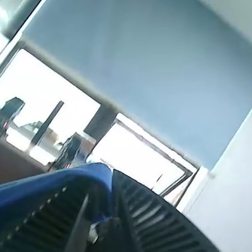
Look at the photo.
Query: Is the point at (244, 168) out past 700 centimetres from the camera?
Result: No
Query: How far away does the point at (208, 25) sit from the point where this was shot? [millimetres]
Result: 2790 millimetres
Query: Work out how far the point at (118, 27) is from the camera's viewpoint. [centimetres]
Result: 265.6 centimetres
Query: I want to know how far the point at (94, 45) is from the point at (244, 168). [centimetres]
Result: 176.5 centimetres
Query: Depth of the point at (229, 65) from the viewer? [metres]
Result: 2.834 metres
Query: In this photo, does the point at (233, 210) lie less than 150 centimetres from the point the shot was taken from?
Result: No
